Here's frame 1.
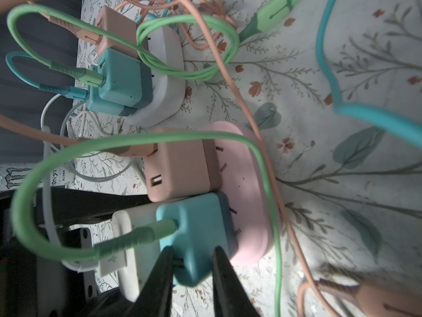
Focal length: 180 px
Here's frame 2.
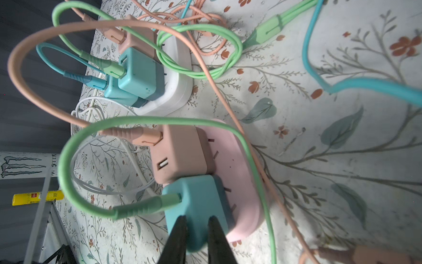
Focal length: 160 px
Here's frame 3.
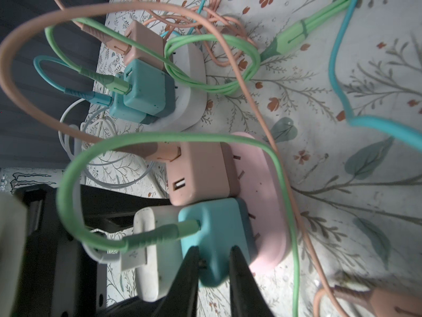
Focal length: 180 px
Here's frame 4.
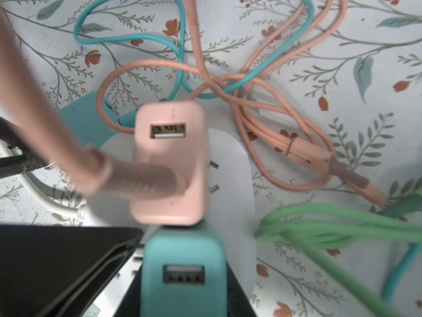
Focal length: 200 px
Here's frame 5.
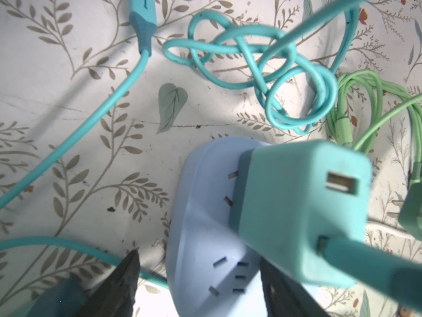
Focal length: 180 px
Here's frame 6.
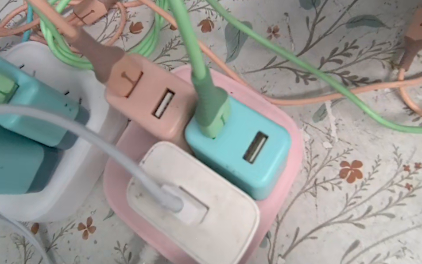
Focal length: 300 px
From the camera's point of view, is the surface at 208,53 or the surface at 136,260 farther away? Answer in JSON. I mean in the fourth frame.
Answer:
{"estimate": "surface at 208,53"}
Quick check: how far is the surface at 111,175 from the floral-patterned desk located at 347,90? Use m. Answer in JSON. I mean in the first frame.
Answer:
{"estimate_m": 0.34}
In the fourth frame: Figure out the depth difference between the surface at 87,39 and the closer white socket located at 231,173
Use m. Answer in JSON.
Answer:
{"estimate_m": 0.05}
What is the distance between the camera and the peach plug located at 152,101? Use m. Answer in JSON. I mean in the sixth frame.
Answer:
{"estimate_m": 0.13}
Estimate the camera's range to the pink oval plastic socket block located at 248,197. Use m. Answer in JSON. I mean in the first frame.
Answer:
{"estimate_m": 0.12}
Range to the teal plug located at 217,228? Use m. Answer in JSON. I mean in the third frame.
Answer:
{"estimate_m": 0.10}
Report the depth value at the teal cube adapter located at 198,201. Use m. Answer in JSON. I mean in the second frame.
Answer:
{"estimate_m": 0.10}
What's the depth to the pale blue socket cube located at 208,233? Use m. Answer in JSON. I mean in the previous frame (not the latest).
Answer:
{"estimate_m": 0.09}
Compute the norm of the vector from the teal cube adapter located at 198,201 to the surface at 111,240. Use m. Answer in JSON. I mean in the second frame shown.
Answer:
{"estimate_m": 0.27}
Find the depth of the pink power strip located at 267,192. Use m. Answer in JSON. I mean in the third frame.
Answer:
{"estimate_m": 0.12}
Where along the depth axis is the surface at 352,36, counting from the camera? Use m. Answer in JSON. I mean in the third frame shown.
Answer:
{"estimate_m": 0.12}
